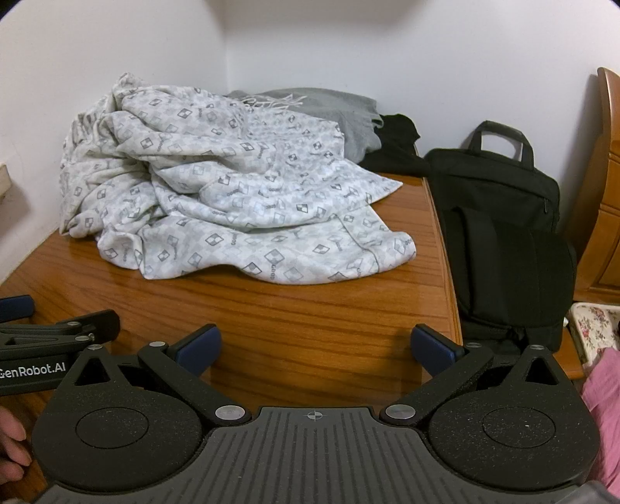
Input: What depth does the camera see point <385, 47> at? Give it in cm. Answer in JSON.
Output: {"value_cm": 43.6}
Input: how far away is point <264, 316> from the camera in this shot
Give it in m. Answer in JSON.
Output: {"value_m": 0.165}
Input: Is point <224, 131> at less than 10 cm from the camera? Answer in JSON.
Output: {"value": false}
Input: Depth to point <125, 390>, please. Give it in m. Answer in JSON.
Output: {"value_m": 0.064}
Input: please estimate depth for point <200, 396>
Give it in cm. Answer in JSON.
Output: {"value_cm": 7.0}
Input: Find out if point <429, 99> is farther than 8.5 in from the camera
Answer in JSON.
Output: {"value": true}
